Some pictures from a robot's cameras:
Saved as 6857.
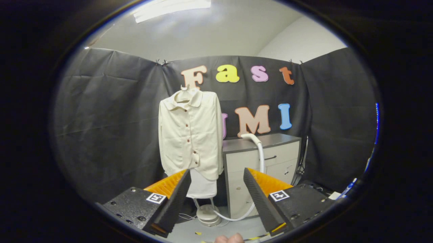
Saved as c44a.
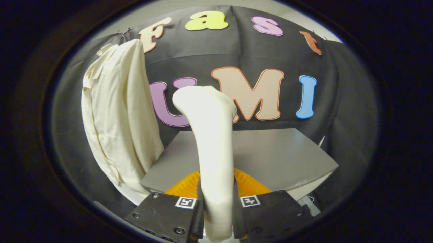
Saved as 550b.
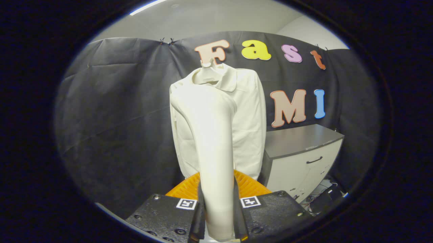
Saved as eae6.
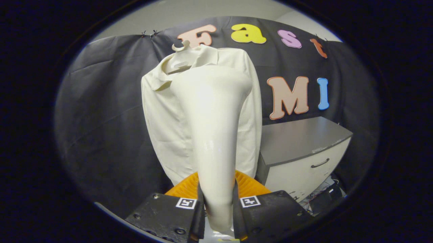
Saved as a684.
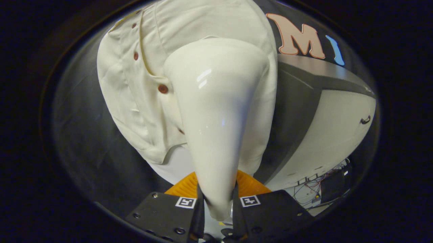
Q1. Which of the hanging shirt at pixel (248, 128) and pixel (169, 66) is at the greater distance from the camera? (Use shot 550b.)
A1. Pixel (169, 66).

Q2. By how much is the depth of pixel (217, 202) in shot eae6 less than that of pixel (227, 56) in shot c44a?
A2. 34.2 centimetres.

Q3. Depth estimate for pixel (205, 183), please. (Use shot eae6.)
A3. Roughly 7.9 centimetres.

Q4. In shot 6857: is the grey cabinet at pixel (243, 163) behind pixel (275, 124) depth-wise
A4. No.

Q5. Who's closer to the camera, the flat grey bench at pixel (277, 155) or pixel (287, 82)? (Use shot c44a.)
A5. The flat grey bench at pixel (277, 155).

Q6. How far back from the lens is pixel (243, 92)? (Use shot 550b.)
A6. Roughly 39.7 centimetres.

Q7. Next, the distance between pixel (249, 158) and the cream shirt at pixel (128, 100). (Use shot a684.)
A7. Roughly 24.2 centimetres.

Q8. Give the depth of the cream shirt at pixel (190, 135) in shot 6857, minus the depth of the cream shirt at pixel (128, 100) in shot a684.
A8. 49.4 centimetres.

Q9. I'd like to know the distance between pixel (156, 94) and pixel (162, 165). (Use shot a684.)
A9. Roughly 21.0 centimetres.

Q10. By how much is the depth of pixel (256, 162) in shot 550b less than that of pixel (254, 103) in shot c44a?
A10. 8.9 centimetres.

